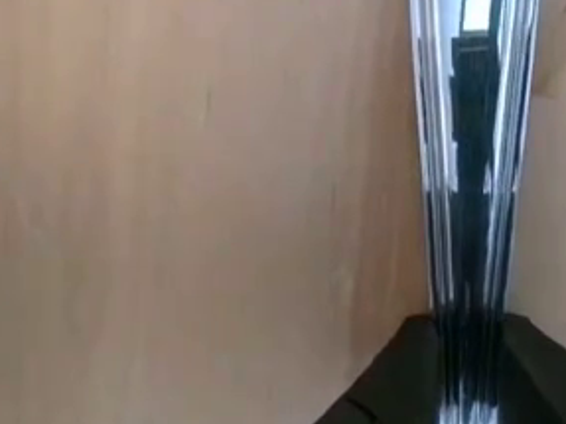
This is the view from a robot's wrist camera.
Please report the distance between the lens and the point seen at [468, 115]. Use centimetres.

9.1 cm

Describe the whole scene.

A plain, light brown wooden surface with faint vertical grain fills most of the view. On the right, a long, shiny silver object narrows toward the bottom and shows dark and bright reflections. Dark parts, likely of the gripper, are visible at the bottom right.

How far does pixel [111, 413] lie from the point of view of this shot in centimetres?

11.3 cm

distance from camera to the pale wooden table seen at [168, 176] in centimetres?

10.4 cm

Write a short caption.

A shiny, tapered metallic object above a pale wooden surface.

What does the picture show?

It shows a close view of a wooden surface with a reflective silver object on the right and dark gripper-like parts at the bottom right.

